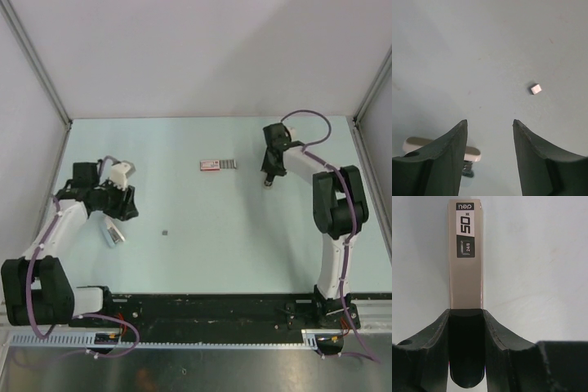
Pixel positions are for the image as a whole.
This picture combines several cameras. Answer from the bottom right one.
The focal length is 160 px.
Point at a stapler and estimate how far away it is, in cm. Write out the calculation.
Location: (465, 269)
Opposite edges: (448, 254), (481, 253)
Span in the image = √((481 - 448)² + (254 - 253)²) = 33 px
True span ≈ 2.4 cm
Distance from the camera = focal length · true span / span in the image = 160 · 2.4 / 33 = 11.6 cm
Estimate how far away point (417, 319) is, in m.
0.18
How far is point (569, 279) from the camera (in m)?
0.16
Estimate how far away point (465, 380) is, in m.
0.12
